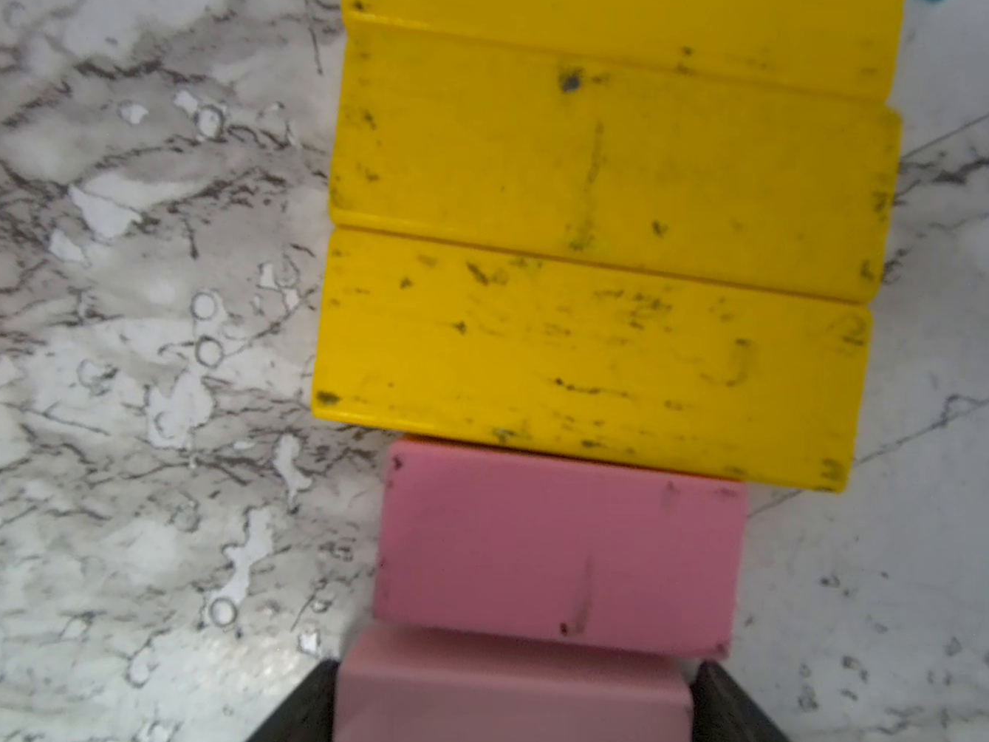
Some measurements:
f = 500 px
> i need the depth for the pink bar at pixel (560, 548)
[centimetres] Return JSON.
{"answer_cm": 8.2}
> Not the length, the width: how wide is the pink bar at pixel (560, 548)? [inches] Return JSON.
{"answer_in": 1.1}
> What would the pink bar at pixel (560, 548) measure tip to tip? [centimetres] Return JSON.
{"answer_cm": 5.9}
